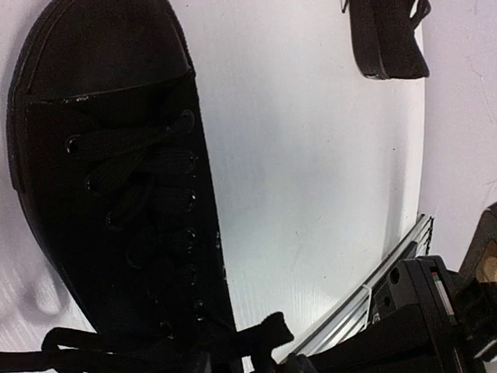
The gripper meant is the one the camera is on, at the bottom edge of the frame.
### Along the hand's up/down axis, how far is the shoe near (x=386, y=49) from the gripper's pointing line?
A correction of 12.2cm up.

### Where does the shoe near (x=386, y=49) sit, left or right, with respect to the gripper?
From what I can see, right.

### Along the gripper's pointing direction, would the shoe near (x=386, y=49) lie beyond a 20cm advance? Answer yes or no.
yes

